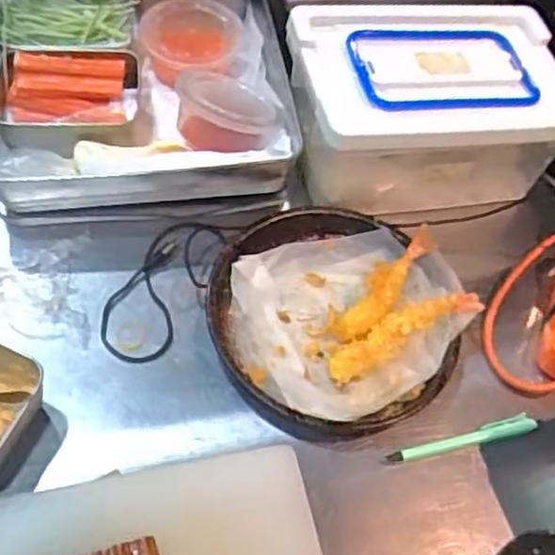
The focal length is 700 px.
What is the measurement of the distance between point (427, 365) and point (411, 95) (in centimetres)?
22.8

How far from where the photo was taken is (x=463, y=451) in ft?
1.867

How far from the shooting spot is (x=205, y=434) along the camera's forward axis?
0.558 meters

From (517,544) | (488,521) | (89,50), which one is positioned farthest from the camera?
(89,50)

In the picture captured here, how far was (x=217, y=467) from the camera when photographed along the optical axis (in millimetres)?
511

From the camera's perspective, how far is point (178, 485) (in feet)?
1.646

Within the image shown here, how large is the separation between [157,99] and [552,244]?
40.7 cm

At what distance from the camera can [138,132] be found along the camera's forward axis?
2.076 feet

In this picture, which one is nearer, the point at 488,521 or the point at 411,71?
the point at 488,521

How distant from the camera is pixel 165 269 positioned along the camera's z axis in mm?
620

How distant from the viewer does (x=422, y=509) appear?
1.778 feet

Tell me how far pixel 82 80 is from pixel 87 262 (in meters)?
0.182

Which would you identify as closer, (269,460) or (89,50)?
(269,460)

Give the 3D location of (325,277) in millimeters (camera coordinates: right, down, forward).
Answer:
(43, -1, 634)

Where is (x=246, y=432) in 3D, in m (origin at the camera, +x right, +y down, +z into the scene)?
(-0.024, 0.122, 0.560)

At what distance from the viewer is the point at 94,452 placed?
1.787 feet

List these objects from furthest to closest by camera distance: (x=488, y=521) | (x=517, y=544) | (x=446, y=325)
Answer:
(x=446, y=325)
(x=488, y=521)
(x=517, y=544)

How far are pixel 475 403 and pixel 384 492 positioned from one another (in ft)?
0.362

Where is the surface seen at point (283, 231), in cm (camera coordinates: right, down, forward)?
(0.5, -4.2, 64.4)

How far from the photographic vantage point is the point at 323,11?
63.8 centimetres

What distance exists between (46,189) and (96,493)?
0.259 meters
